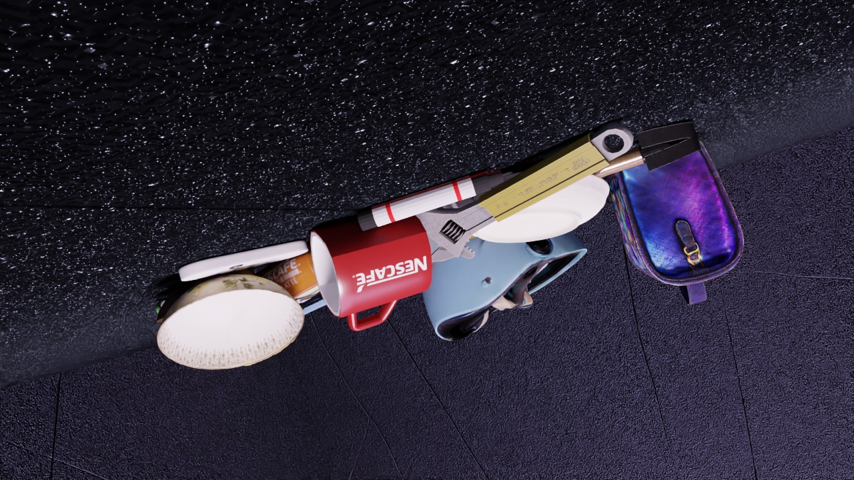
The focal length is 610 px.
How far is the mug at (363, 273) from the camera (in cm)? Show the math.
Endpoints: (314, 273), (432, 273)
Real size ~ 11.7 cm
Apparent size = 432 - 314 = 118 px
Depth = focal length * real size / apparent size = 610 * 11.7 / 118 = 60.5 cm
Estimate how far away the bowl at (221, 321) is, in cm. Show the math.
Endpoints: (156, 334), (303, 312)
Real size ~ 15.8 cm
Apparent size = sqrt((303 - 156)**2 + (334 - 312)**2) = 149 px
Depth = focal length * real size / apparent size = 610 * 15.8 / 149 = 64.7 cm
